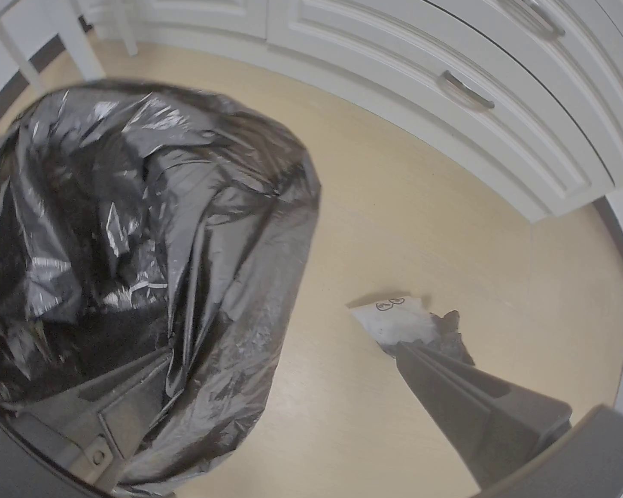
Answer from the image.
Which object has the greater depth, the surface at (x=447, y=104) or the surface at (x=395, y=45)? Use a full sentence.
Between the surface at (x=447, y=104) and the surface at (x=395, y=45), the more distant from the lens is the surface at (x=447, y=104).
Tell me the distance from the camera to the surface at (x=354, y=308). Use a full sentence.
Seen from the camera, the surface at (x=354, y=308) lies at a depth of 328 millimeters.
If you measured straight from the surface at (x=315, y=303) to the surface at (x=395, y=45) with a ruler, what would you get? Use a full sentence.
The vector from the surface at (x=315, y=303) to the surface at (x=395, y=45) has a length of 452 millimeters.
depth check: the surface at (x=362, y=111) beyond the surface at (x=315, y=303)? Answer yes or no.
yes
